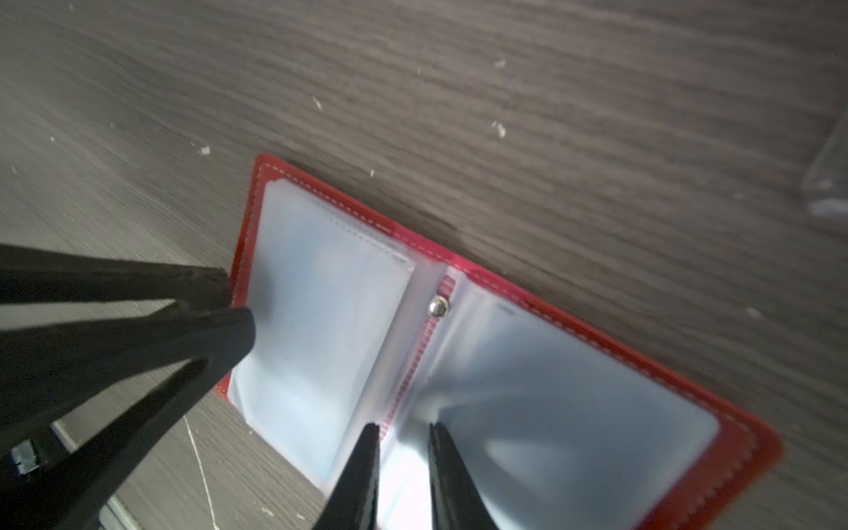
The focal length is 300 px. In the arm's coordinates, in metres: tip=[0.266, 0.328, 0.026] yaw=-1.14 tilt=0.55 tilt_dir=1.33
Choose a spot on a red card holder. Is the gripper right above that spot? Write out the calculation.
Red card holder: pixel (399, 337)
Going straight down, the gripper lands at: (409, 428)
Gap right in the image ≈ -0.003 m
Gap up in the image ≈ 0.029 m
Image right, in the arm's axes = (cos(yaw), sin(yaw)) = (cos(-1.14), sin(-1.14)) = (0.418, -0.909)
Image up, in the arm's axes = (-sin(yaw), cos(yaw)) = (0.909, 0.418)
Move = gap right * image right + gap up * image up = -0.003 * (0.418, -0.909) + 0.029 * (0.909, 0.418) = (0.025, 0.015) m
New position = tip + move = (0.266, 0.328) + (0.025, 0.015) = (0.291, 0.343) m
Distance to move = sqrt(0.025^2 + 0.015^2) = 0.029 m
Lined up (within 0.02 m)? 0.029 >= 0.02, so no
